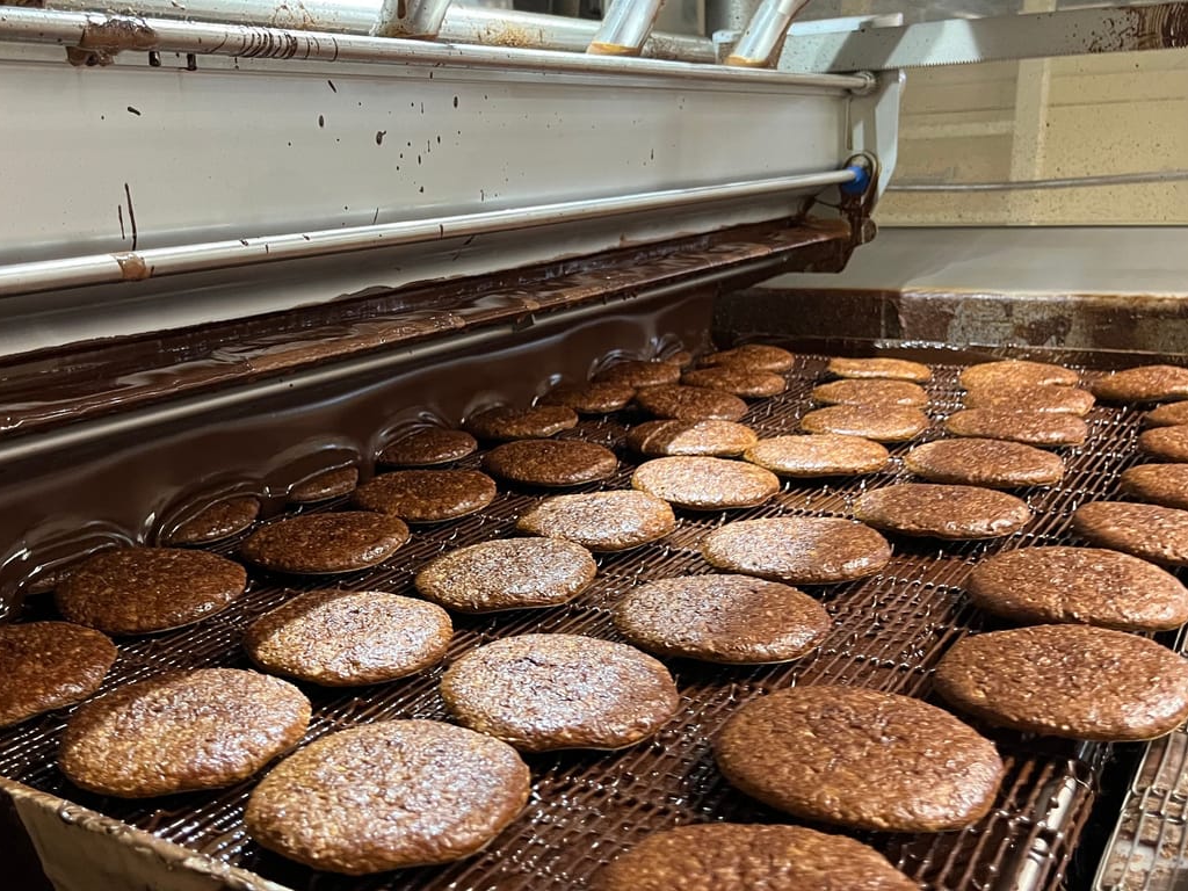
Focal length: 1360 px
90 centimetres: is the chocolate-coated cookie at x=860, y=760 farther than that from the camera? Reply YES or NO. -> NO
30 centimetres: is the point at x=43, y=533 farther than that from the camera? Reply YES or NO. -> YES
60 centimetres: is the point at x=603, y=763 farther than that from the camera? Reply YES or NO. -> NO
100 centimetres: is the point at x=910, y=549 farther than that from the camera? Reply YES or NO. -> NO
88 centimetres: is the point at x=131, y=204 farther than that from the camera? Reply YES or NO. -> NO
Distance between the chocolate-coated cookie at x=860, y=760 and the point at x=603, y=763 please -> 7.8 centimetres
